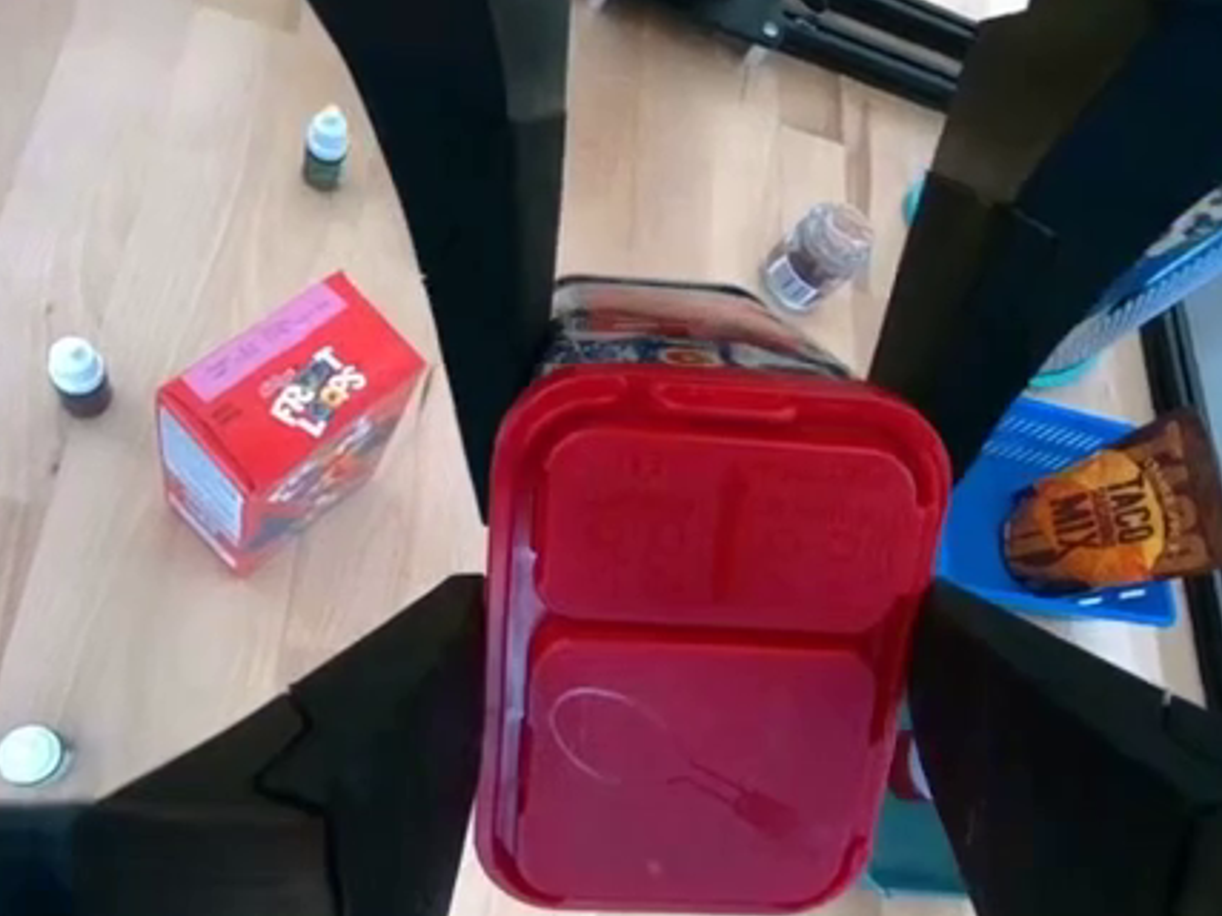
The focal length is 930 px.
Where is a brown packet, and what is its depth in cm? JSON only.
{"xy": [1120, 522], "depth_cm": 46.7}
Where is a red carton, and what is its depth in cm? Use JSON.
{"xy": [281, 410], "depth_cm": 27.9}
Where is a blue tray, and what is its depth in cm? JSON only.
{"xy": [1051, 436], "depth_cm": 52.1}
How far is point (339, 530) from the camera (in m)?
0.395
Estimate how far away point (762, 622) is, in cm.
9.8
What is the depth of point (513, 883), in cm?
10.8
